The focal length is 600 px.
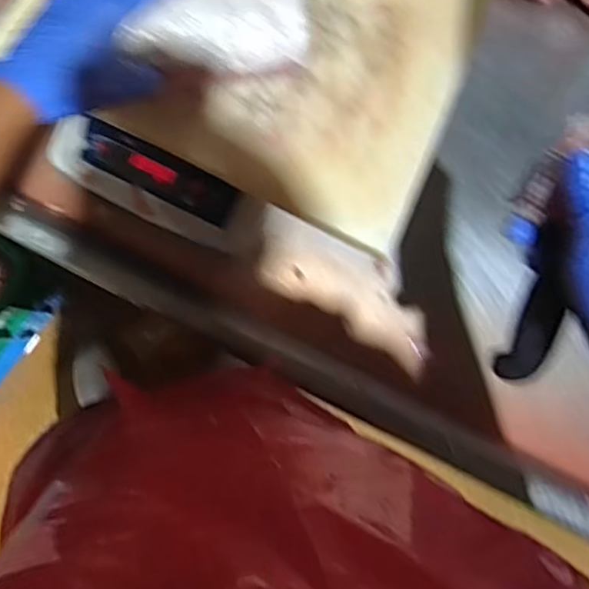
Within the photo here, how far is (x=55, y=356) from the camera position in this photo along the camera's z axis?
138.5 centimetres

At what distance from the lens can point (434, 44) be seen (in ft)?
1.714

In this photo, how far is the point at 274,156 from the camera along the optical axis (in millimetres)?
486

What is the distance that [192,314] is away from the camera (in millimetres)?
628

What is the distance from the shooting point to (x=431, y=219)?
693mm

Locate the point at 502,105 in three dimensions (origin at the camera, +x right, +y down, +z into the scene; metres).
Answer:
(0.244, -0.232, 0.754)

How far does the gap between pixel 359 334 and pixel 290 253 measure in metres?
0.108

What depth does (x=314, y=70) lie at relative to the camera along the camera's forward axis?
19.87 inches

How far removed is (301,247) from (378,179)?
0.180 metres

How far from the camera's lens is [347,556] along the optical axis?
0.256m

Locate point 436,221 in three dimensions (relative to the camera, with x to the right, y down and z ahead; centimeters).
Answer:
(14.6, -8.6, 69.5)

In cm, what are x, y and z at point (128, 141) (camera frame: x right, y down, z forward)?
(-15.7, -14.3, 53.7)

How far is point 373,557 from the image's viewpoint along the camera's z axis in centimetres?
25.8

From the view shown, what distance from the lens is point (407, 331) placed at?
0.693 meters
